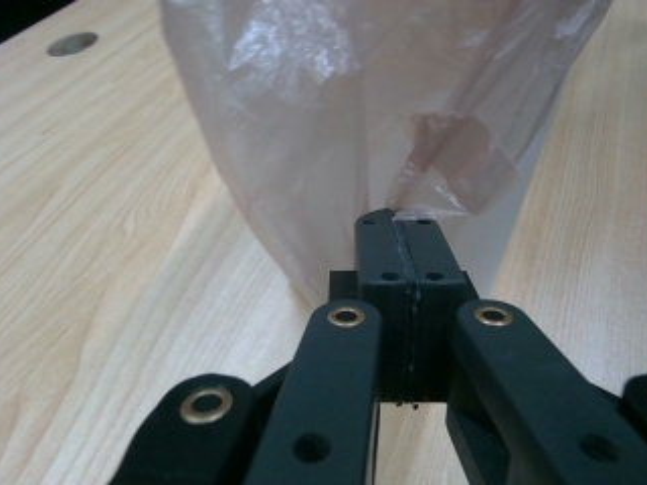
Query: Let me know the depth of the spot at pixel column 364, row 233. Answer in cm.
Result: Approximately 11.3 cm.
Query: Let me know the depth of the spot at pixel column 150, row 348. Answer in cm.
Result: Approximately 21.3 cm.
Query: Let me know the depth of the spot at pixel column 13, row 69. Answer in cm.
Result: Approximately 43.3 cm.
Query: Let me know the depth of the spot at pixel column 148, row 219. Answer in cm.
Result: Approximately 27.1 cm.
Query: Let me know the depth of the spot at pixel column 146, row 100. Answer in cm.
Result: Approximately 36.2 cm.
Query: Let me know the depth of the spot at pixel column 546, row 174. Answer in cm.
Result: Approximately 24.5 cm.
